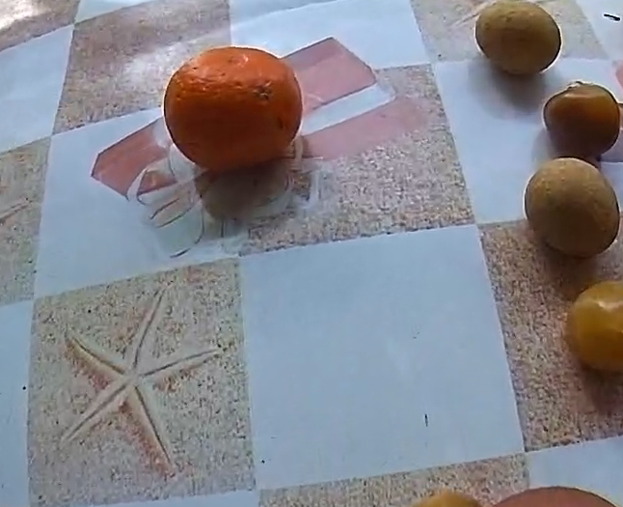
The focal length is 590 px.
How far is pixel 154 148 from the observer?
0.622 feet

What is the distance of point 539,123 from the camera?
0.177 meters

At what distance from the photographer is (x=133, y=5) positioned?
229 mm

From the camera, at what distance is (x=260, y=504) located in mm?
134

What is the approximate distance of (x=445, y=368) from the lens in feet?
0.475

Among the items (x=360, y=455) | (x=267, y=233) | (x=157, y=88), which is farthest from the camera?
(x=157, y=88)

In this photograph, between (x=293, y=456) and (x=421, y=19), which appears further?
(x=421, y=19)

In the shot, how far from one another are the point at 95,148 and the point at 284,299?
0.297ft

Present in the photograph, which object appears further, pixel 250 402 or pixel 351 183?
pixel 351 183

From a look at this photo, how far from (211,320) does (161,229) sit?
0.115ft

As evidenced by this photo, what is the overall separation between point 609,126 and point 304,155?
0.300 ft

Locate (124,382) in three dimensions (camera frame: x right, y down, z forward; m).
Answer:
(-0.051, 0.033, 0.154)

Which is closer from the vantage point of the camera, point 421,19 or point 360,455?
point 360,455

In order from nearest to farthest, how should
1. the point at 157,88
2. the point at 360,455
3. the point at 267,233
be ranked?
the point at 360,455
the point at 267,233
the point at 157,88

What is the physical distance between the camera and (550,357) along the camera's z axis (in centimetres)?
14.3

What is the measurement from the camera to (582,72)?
0.187 m

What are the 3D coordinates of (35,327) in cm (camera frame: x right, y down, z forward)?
(-8.4, 1.9, 16.6)

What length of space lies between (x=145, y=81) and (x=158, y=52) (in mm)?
15

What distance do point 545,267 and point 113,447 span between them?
12.6 centimetres

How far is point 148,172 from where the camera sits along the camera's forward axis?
18.5cm

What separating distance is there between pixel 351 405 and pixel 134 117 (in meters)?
0.124

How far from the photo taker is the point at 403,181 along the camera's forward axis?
17.2 cm

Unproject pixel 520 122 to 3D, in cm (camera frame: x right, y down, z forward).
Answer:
(6.4, -4.4, 17.8)
